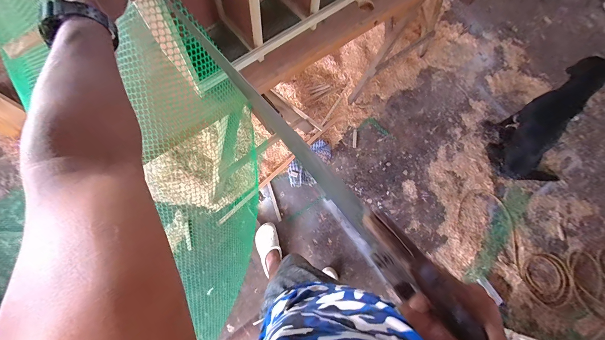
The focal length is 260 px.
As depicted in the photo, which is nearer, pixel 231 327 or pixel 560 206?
pixel 231 327

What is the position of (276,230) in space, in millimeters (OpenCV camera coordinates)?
(-148, 352, 1515)

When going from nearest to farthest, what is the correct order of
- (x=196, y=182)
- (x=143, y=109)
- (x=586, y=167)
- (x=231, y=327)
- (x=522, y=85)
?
(x=143, y=109) → (x=231, y=327) → (x=196, y=182) → (x=586, y=167) → (x=522, y=85)

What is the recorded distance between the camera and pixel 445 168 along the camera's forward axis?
176.5cm

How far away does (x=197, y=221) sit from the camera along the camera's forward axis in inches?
60.63

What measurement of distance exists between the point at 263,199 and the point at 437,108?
1444mm

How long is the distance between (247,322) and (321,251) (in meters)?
0.548

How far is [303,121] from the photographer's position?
1.646 meters

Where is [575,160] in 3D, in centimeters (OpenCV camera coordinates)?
(194.0, -6.8, 185.4)

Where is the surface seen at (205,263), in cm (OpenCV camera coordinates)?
(-54.6, 52.8, 147.6)

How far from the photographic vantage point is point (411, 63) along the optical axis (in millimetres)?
2103

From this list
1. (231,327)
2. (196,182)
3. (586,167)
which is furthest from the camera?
(586,167)

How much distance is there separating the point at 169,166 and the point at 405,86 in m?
1.772

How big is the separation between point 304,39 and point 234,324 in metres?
1.420

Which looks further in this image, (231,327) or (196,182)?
(196,182)

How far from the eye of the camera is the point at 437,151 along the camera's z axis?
179.0 centimetres

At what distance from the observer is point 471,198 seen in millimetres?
1706

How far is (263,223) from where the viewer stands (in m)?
1.529

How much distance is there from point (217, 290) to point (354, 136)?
4.151 feet

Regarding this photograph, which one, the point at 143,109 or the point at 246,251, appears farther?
the point at 246,251

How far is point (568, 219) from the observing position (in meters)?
1.722

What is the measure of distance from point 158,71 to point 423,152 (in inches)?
66.43

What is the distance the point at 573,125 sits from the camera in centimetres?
193.6
